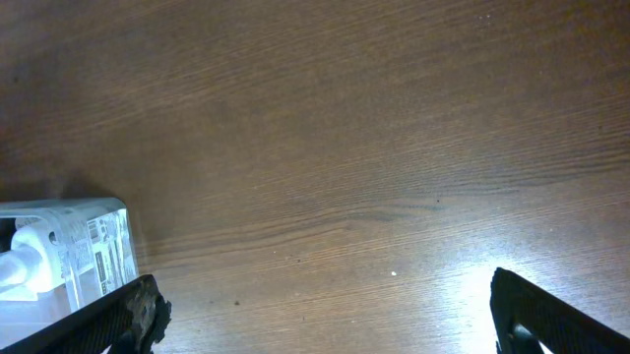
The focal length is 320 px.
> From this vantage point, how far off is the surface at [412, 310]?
34.7 centimeters from the camera.
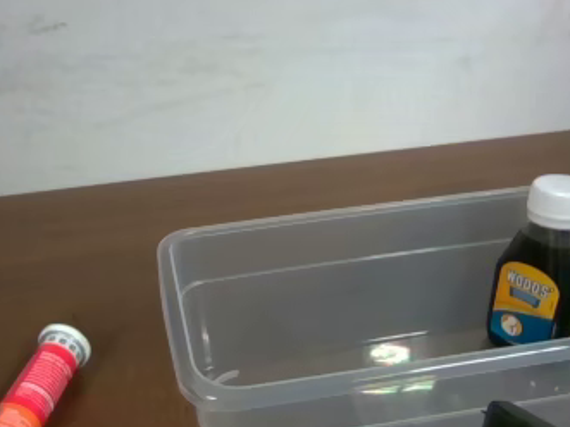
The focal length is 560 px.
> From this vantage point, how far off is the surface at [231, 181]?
61.8 centimeters from the camera.
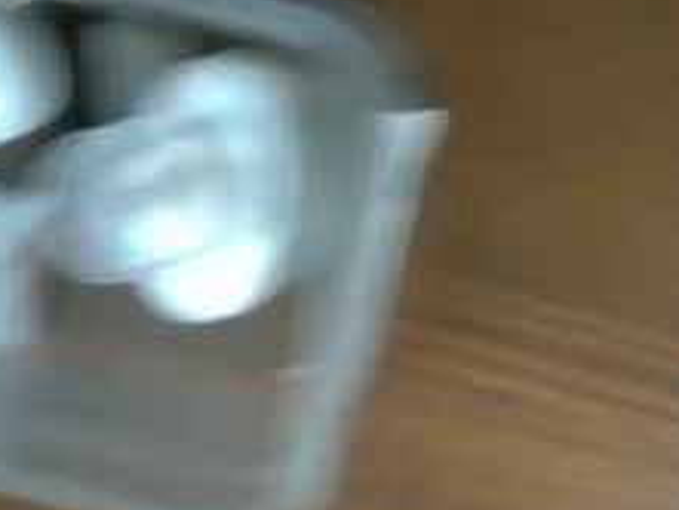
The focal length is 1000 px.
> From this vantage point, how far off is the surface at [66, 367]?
37.2 centimeters from the camera.
